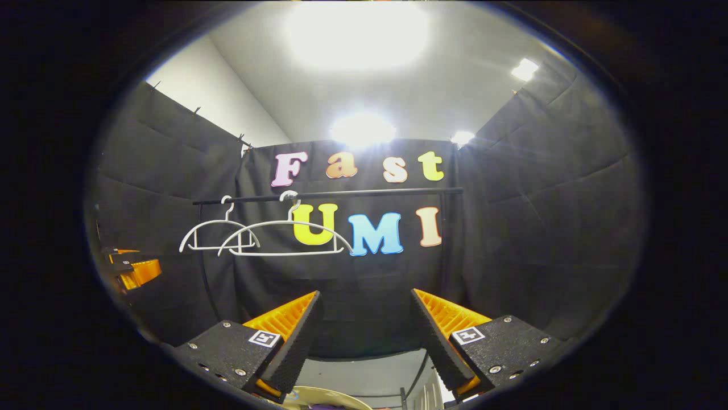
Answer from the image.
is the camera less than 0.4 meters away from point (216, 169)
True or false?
false

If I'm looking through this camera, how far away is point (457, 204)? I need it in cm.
114.4 centimeters

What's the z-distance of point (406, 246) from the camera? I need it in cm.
112.7 centimeters

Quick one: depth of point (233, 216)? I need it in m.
1.097 meters

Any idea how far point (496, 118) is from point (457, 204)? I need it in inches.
28.5 inches

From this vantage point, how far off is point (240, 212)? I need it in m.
1.129 meters

